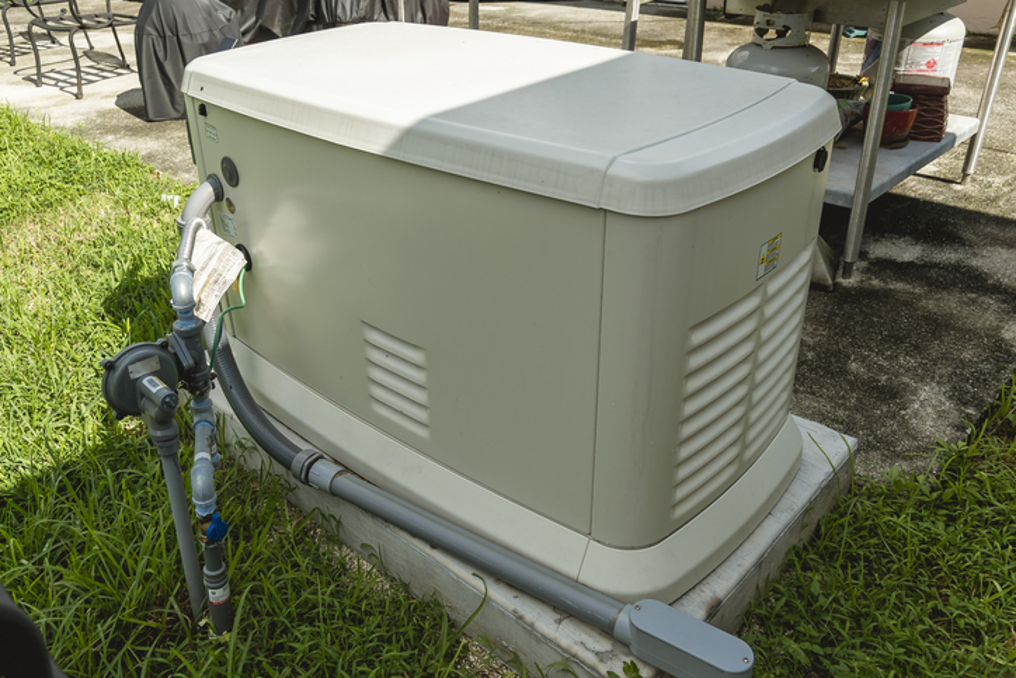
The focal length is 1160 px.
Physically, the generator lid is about 1.1 m in length.
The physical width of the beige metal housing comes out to 1.3 m.
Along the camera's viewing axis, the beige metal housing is 1.9 m out.
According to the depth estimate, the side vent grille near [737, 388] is 2.1 m from the camera.
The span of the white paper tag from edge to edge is 0.1 m.
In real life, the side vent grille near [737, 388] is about 0.5 m long.
